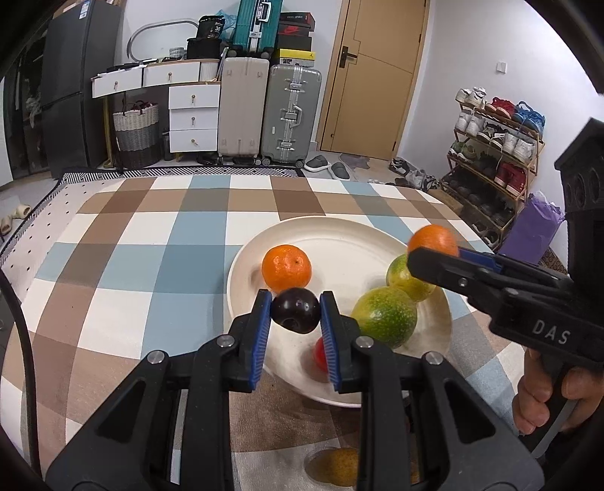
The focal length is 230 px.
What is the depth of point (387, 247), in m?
0.291
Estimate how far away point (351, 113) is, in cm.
217.7
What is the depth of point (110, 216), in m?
0.282
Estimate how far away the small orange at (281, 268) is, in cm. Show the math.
Real size ≈ 4.8 cm
Opposite edges: (261, 274), (310, 261)
Apparent size = √((310 − 261)² + (274 − 261)²) = 51 px
Distance = focal length × real size ÷ apparent size = 230 × 4.8 ÷ 51 = 21.6 cm
